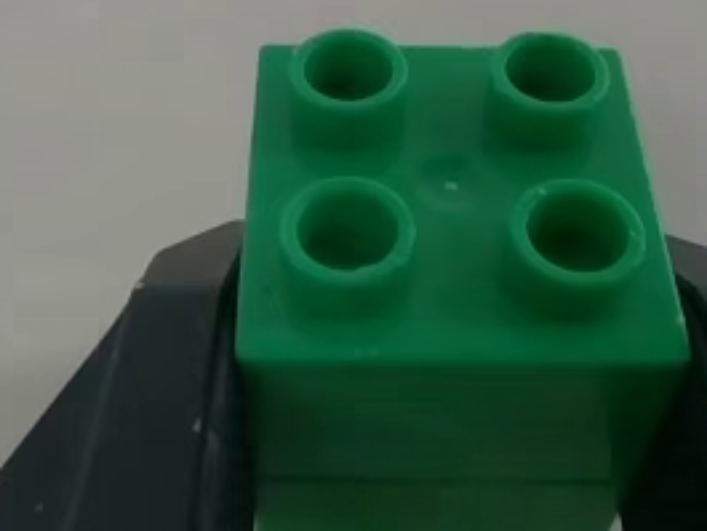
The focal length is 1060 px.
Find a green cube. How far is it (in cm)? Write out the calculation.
Position in the image: (457, 310)
Edge pixels: (241, 296), (676, 296)
Apparent size = 676 - 241 = 435 px
Physical size ~ 3.1 cm
Depth = focal length * physical size / apparent size = 1060 * 3.1 / 435 = 7.6 cm
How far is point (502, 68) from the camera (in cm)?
8.3
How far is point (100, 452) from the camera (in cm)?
6.3
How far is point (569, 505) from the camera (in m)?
0.087
